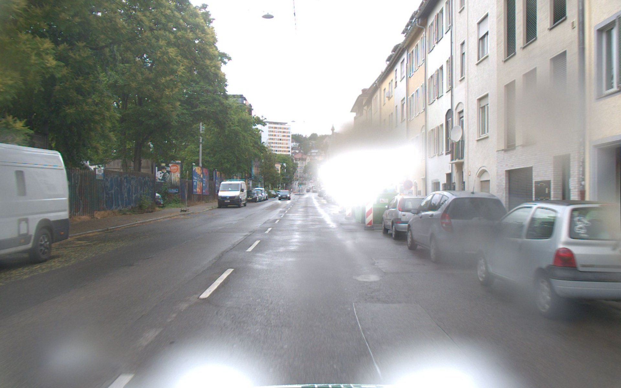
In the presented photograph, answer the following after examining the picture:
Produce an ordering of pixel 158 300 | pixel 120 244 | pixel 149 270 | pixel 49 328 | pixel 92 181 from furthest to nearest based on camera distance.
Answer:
1. pixel 92 181
2. pixel 120 244
3. pixel 149 270
4. pixel 158 300
5. pixel 49 328

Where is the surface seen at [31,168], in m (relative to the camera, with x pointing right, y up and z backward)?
(-6.08, 0.46, -11.16)

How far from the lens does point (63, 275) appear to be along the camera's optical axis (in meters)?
9.82

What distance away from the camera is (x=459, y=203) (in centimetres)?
1143

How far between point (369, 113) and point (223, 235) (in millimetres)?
49970

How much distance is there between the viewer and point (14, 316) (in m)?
6.71

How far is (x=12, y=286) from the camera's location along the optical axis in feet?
28.6

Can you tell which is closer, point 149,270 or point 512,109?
point 149,270

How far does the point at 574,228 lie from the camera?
21.1 feet

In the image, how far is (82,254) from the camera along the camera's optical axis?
12.8 meters

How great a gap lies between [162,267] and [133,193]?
72.3ft

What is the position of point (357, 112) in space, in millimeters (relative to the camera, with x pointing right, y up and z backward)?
(6066, 10834, -75314)

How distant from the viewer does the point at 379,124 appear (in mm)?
54885

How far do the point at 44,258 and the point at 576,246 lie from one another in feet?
34.5

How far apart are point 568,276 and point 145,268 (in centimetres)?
763

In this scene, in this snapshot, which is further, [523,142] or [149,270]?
[523,142]

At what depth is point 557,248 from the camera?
254 inches

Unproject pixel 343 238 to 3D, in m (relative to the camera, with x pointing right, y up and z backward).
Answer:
(0.93, -1.49, -17.21)

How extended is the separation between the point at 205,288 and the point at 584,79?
468 inches

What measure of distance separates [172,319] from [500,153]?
16964 millimetres

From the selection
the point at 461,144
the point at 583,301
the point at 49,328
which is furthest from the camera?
the point at 461,144

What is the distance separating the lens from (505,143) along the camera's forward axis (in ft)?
65.6

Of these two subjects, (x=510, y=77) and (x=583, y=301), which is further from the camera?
(x=510, y=77)
